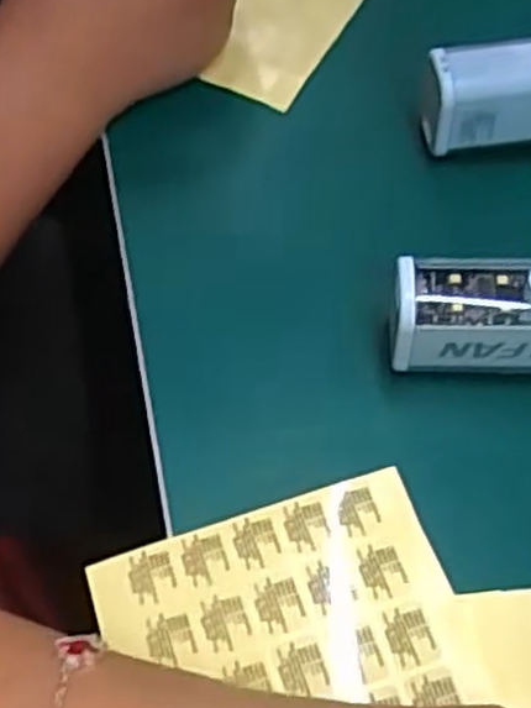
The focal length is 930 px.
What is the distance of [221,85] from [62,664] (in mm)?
271

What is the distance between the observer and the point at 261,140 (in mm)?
400

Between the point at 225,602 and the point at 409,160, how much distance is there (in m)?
0.231

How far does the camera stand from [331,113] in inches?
16.34

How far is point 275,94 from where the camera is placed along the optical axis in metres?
0.403

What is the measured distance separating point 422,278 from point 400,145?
0.130m

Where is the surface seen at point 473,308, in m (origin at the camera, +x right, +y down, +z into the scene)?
(0.069, -0.015, 0.305)

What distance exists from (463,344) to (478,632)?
0.312ft

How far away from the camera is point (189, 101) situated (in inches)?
15.80

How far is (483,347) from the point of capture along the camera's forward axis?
12.36 inches

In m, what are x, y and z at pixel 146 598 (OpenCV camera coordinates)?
(-0.036, 0.075, 0.280)

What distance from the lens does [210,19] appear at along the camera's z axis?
14.91 inches

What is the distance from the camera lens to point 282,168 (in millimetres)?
402

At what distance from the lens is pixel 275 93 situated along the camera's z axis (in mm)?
403

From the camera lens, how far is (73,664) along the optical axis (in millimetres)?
210

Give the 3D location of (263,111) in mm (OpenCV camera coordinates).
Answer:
(0, -102, 403)

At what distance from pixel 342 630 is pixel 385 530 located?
0.120 feet
